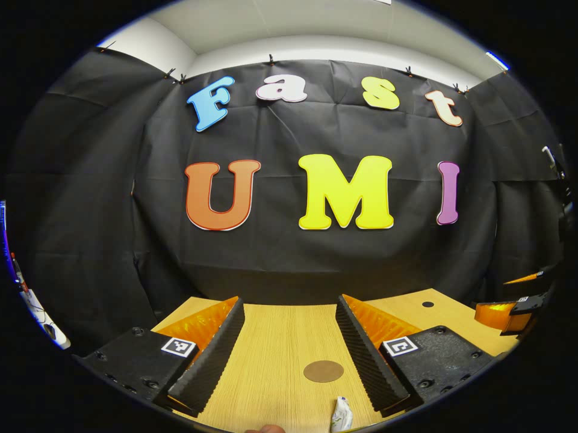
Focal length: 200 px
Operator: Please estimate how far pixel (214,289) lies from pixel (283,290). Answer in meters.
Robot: 0.268 m
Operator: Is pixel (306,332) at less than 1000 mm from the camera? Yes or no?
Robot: yes
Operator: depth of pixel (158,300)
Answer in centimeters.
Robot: The depth is 58.7 cm.
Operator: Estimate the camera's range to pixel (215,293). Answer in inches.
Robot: About 25.5 in.
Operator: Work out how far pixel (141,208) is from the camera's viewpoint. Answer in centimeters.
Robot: 58.3 cm or so.
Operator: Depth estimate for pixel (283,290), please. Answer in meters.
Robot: Approximately 0.640 m.
